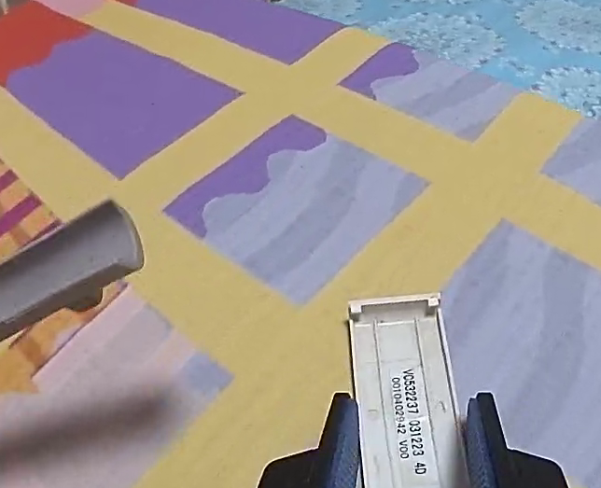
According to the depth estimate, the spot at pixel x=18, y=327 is 88 millimetres from the camera.
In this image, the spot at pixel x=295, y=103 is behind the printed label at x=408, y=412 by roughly 88 millimetres.
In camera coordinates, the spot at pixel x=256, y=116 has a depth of 212 millimetres.
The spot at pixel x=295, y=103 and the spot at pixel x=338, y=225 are 67 millimetres apart.
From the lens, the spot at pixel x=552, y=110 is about 198 millimetres away.
